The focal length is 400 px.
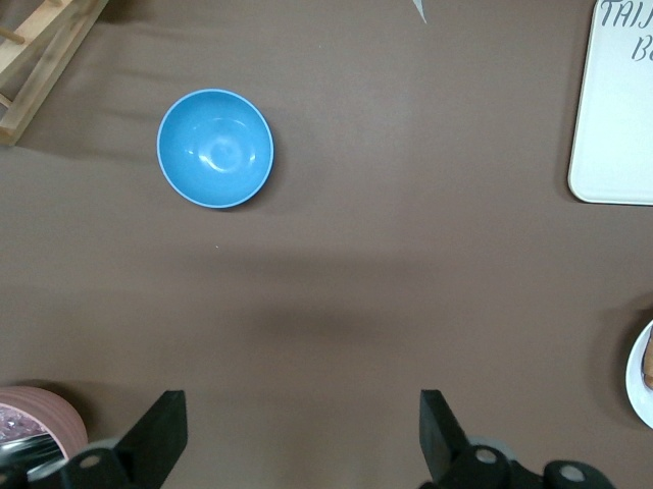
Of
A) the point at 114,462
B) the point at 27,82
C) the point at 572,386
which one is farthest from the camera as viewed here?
the point at 572,386

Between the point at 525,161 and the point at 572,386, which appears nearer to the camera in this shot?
the point at 525,161

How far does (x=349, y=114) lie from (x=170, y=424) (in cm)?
43.9

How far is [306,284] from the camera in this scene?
53.9cm

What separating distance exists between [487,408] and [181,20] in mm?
665

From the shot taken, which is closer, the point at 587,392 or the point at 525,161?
the point at 525,161

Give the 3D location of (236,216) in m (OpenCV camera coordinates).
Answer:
(-0.123, -0.043, 0.522)

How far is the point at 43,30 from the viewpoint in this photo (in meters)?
0.433

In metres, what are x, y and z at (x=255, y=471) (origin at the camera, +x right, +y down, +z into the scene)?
(-0.112, 0.335, 0.590)

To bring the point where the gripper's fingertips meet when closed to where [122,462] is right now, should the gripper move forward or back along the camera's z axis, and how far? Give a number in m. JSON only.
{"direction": "back", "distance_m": 0.055}

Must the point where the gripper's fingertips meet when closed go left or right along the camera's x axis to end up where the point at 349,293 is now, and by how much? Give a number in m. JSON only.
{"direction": "right", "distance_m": 0.037}

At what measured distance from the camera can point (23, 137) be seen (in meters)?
0.500

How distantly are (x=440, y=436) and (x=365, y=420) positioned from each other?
0.496m

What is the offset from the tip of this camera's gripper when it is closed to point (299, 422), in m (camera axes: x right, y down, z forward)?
(-0.034, 0.192, 0.412)

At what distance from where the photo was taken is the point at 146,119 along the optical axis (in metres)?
0.498

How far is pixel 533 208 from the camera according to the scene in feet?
1.721

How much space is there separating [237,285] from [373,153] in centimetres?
25.4

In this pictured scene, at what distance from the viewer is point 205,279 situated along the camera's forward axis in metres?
0.536

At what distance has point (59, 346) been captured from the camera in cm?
55.1

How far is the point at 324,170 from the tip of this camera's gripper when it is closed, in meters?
0.385

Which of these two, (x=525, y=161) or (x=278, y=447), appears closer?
(x=525, y=161)

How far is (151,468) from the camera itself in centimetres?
12.1

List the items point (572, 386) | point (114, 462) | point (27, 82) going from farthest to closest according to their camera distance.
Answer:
point (572, 386)
point (27, 82)
point (114, 462)

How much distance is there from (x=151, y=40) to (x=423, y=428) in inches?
20.94

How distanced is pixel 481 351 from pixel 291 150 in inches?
15.12

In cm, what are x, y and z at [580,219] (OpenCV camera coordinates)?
(33.7, -4.0, 52.8)

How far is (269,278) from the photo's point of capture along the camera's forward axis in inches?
21.15
